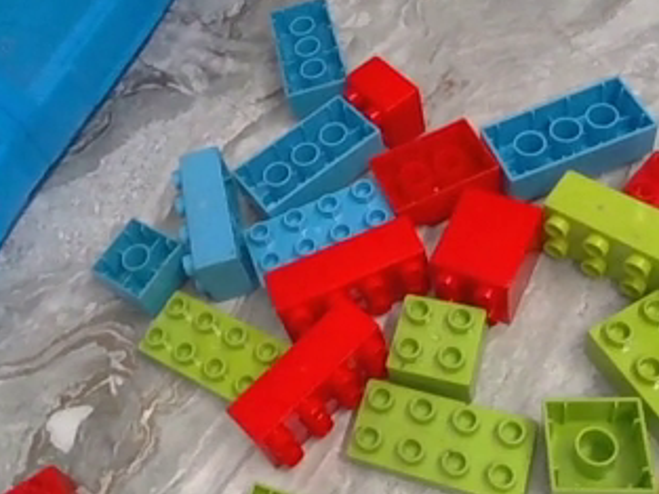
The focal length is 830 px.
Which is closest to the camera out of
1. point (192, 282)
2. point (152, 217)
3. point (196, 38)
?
point (192, 282)

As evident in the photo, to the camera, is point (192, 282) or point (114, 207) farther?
point (114, 207)

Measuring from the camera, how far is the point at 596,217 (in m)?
0.32

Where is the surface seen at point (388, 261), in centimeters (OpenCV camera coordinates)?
(2.2, 0.5, 33.1)

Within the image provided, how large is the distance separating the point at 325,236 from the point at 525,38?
0.502 feet

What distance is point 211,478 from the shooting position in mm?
331

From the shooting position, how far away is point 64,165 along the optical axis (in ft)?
1.42

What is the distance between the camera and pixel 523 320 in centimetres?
34.2

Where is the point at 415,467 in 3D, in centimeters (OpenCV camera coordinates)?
(3.0, 7.9, 31.0)

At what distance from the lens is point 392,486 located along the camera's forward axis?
1.043ft

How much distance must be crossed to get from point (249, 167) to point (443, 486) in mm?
161

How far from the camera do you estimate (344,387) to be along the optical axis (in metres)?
0.32

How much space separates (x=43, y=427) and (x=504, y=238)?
210 millimetres

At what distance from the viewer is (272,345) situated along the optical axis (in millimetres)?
342

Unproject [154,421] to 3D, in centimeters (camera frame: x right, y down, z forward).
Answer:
(-7.4, 7.3, 34.8)

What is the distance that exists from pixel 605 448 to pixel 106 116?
0.30 metres

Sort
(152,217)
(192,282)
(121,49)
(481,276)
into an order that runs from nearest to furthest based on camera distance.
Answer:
(481,276) < (192,282) < (152,217) < (121,49)

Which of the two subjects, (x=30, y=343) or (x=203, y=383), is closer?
(x=203, y=383)

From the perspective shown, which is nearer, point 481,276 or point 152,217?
point 481,276

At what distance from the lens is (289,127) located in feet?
1.37

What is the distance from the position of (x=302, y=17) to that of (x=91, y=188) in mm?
141

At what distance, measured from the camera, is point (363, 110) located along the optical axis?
1.259 feet

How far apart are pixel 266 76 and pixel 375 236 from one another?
14.2 centimetres
